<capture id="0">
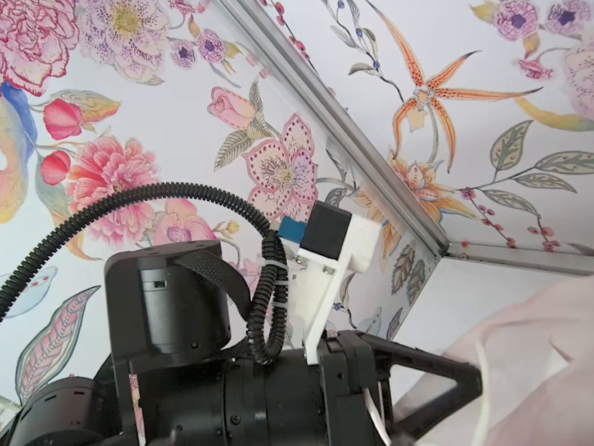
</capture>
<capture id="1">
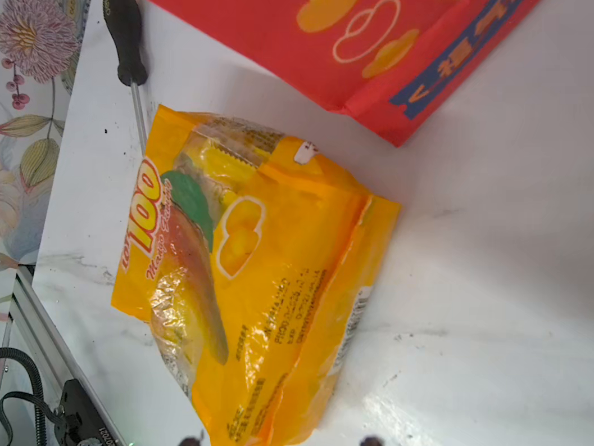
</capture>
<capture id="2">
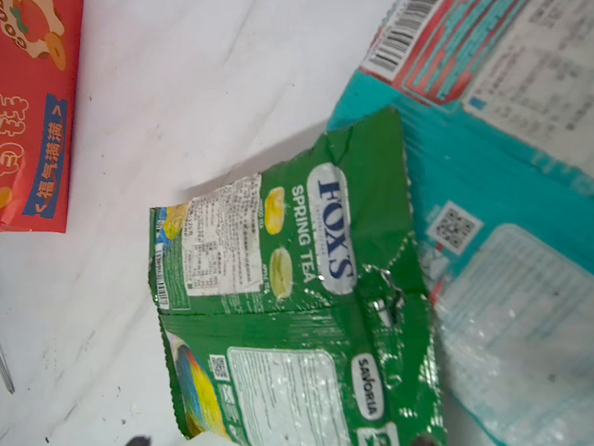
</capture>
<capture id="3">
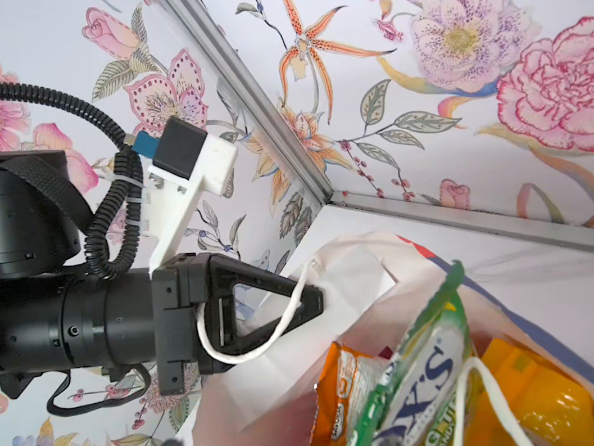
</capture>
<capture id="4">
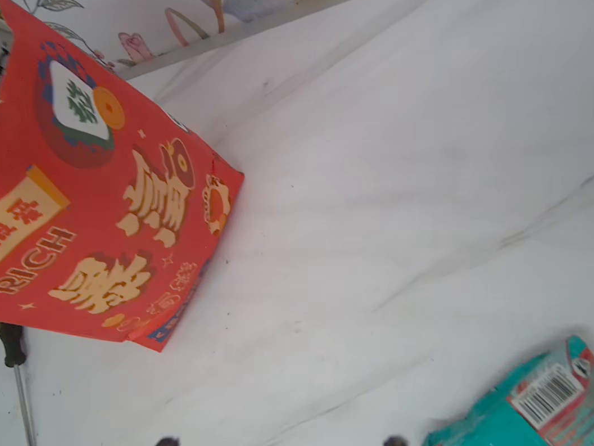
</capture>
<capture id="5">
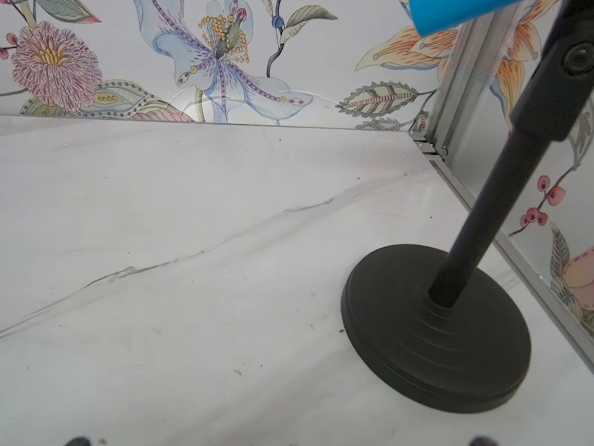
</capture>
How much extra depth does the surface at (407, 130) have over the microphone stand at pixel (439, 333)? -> 0.307 metres
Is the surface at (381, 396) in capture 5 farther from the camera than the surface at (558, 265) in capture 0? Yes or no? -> no
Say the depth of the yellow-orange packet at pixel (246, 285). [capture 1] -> 0.155 metres
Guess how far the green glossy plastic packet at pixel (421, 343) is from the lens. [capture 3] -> 0.166 metres
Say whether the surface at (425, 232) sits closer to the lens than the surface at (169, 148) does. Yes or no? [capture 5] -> yes
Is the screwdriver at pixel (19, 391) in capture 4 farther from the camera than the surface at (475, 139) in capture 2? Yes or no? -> yes
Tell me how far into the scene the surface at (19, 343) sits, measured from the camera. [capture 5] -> 0.196 metres
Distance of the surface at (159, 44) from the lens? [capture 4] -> 0.595 metres
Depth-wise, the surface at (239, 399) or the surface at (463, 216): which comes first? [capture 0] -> the surface at (239, 399)
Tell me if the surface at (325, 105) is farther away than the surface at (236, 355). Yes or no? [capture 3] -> yes
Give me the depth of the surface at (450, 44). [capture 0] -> 0.424 metres
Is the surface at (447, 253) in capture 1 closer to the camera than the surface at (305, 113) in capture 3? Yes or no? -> yes
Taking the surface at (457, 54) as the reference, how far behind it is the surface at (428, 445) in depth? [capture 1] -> 0.025 metres
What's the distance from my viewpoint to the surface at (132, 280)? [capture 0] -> 0.190 metres
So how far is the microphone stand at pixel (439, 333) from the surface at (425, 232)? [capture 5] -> 0.118 metres
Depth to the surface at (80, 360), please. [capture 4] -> 0.454 metres
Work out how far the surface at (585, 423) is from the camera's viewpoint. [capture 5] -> 0.211 metres
